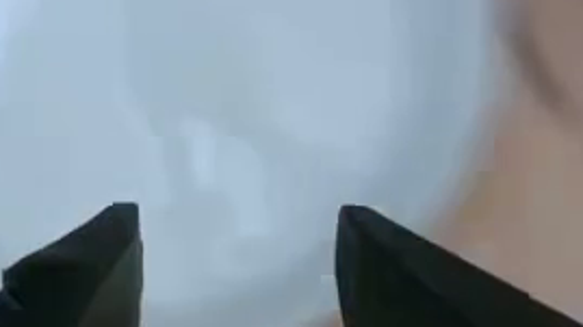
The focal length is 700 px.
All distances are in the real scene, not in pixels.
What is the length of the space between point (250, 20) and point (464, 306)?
22.9 cm

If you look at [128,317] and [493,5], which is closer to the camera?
[128,317]

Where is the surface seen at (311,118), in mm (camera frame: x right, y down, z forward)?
(6, -17, 266)

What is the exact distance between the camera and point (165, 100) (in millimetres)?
284

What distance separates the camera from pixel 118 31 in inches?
11.94

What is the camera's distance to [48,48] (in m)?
0.31

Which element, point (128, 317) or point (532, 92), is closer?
point (128, 317)

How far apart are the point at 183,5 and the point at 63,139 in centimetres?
7.8

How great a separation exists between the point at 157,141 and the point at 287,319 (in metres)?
0.09

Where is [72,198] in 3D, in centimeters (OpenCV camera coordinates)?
(-8.8, 1.4, 27.5)

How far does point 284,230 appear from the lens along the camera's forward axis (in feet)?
0.81

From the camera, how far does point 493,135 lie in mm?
246

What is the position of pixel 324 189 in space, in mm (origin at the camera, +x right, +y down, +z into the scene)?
(10, 9, 252)

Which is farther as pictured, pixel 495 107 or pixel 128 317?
pixel 495 107

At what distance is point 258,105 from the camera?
0.900 feet

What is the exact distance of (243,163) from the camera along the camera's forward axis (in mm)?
265

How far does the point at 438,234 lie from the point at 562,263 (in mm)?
35

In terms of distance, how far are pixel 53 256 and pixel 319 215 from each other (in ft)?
0.56

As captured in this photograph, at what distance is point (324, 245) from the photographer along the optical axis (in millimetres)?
241

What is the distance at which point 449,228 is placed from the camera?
0.24m

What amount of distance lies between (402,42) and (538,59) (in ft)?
0.15
